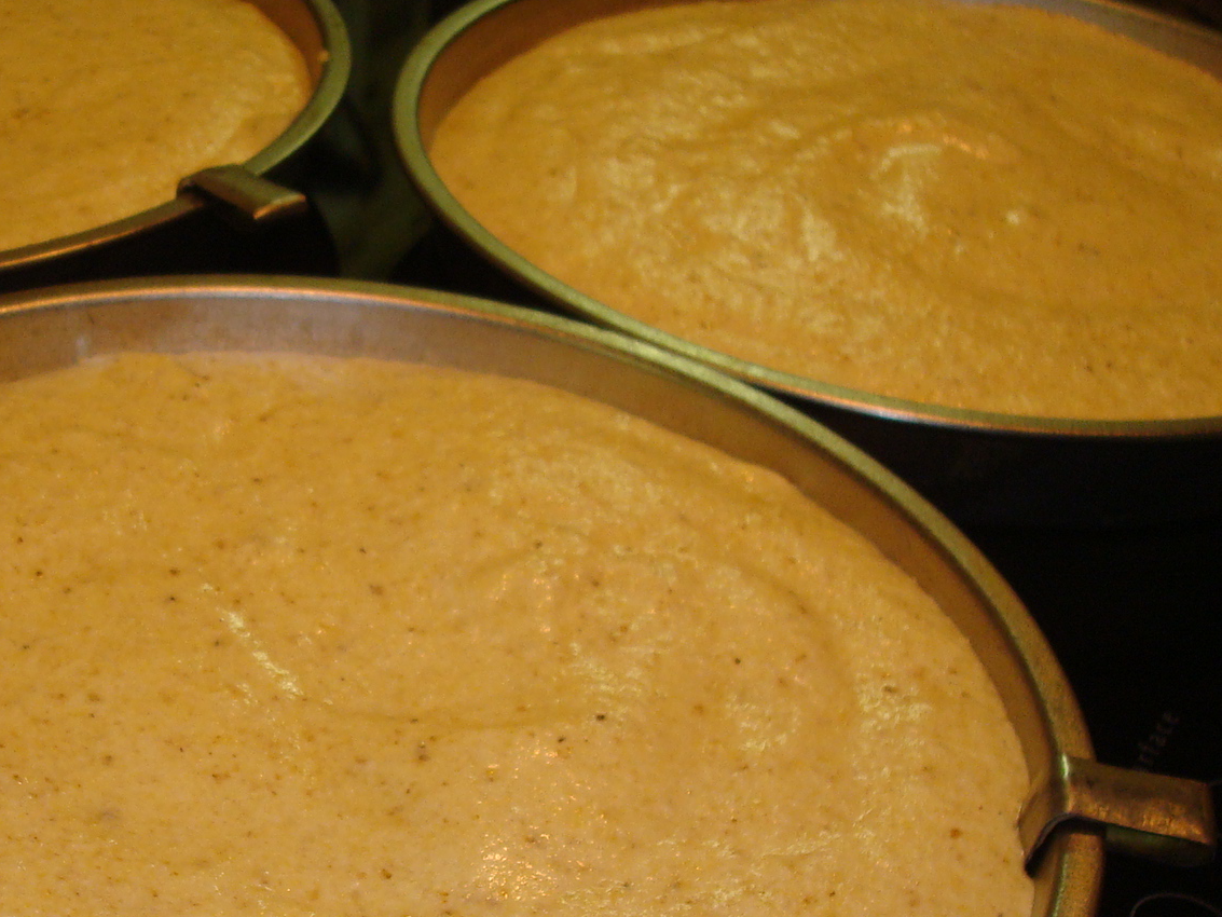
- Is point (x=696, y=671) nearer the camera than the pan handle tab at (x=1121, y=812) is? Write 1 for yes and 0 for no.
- 0
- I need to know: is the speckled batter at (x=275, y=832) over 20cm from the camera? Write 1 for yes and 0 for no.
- 1
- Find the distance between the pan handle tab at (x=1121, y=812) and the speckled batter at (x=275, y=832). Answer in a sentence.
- The speckled batter at (x=275, y=832) lies at a distance from the pan handle tab at (x=1121, y=812) of about 11.8cm.
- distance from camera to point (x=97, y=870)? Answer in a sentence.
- From the viewpoint of this photo, point (x=97, y=870) is 28.7cm away.
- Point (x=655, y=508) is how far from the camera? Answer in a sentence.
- From where the picture was taken, point (x=655, y=508) is about 34.7cm away.
